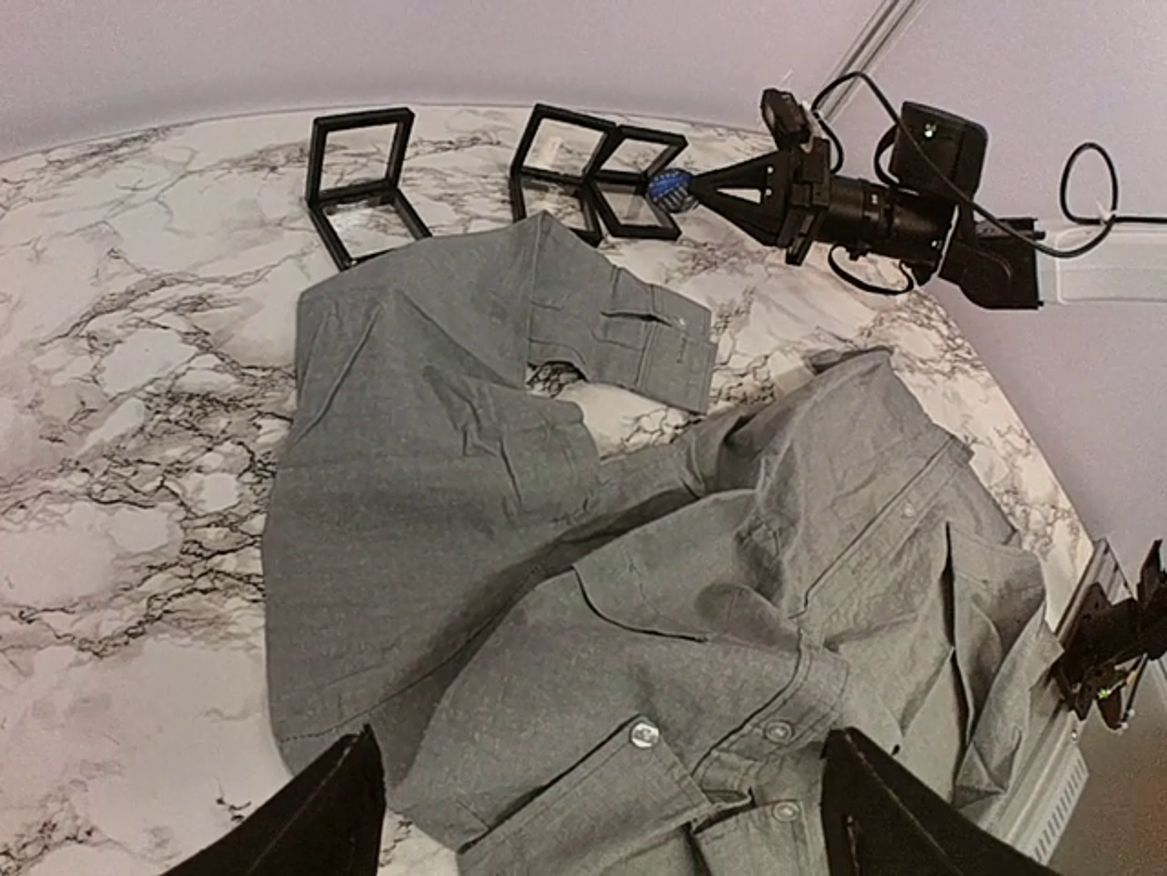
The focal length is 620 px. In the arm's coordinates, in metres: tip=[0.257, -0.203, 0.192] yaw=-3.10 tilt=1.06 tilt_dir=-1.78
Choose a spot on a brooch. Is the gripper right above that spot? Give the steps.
Brooch: pixel (668, 185)
Spot straight below the gripper: (449, 784)
Offset right in the image ≈ 0.116 m
Offset up in the image ≈ 0.409 m
Image right, in the arm's axes = (cos(yaw), sin(yaw)) = (cos(-3.10), sin(-3.10)) = (-0.999, -0.042)
Image up, in the arm's axes = (-sin(yaw), cos(yaw)) = (0.042, -0.999)
Move = offset right × image right + offset up × image up = 0.116 × (-0.999, -0.042) + 0.409 × (0.042, -0.999) = (-0.099, -0.413) m
New position = tip + move = (0.257, -0.203) + (-0.099, -0.413) = (0.158, -0.616) m
Length of the move = √((-0.099)² + (-0.413)²) = 0.425 m
Lined up (within 0.02 m)? 0.425 ≥ 0.02, so no
